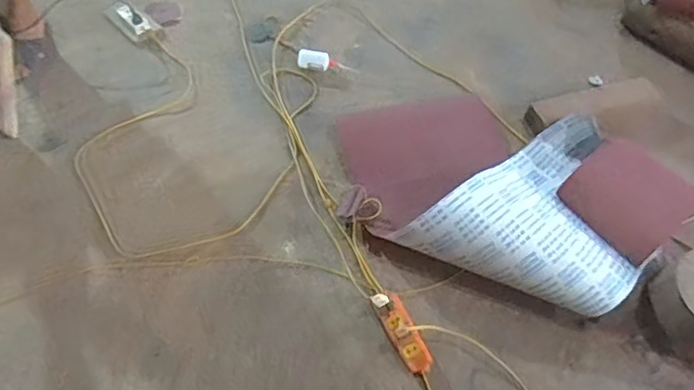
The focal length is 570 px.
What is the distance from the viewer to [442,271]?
1472mm

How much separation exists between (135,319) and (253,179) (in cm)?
47.7

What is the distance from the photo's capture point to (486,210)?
1.362m

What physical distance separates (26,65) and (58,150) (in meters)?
0.356

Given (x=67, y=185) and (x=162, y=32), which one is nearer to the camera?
(x=67, y=185)

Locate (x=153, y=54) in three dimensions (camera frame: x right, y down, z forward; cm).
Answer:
(-59.8, -43.1, 178.0)

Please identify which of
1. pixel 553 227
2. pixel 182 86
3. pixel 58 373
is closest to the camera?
pixel 58 373

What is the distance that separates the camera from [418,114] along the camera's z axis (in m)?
1.771

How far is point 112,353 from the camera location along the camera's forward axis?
4.316 feet

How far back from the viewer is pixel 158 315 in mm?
1372

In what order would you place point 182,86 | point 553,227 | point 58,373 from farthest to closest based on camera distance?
point 182,86, point 553,227, point 58,373

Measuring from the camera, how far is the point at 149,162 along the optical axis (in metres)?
1.588

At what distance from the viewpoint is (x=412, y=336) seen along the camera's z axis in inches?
52.28

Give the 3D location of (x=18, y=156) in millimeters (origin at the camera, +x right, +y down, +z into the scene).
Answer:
(-886, -103, 1530)

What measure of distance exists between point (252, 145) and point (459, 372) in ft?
2.677

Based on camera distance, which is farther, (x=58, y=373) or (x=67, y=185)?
(x=67, y=185)

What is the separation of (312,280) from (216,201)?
1.168ft

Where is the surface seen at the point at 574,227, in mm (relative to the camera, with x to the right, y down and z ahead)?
(582, 86, 1485)

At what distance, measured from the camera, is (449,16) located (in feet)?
6.924

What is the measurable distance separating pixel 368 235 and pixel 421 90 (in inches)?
21.20

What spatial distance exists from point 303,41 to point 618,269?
3.708 feet

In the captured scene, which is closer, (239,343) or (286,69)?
(239,343)

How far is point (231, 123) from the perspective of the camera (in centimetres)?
164.3
